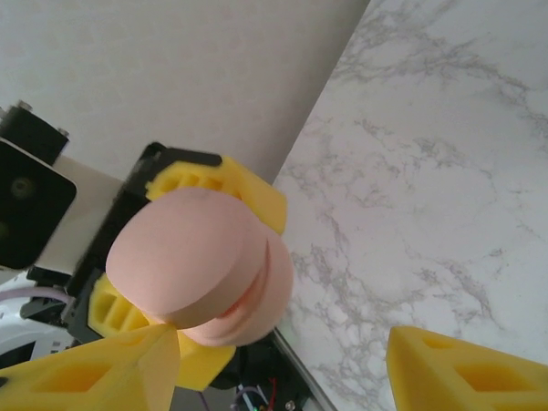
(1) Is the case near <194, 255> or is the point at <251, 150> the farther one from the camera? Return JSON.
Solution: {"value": "point at <251, 150>"}
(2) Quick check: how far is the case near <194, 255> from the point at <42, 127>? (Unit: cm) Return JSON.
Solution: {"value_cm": 10.2}
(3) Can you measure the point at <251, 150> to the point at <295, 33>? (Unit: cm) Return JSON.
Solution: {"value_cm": 26.2}
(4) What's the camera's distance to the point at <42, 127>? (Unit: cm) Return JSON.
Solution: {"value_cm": 14.8}
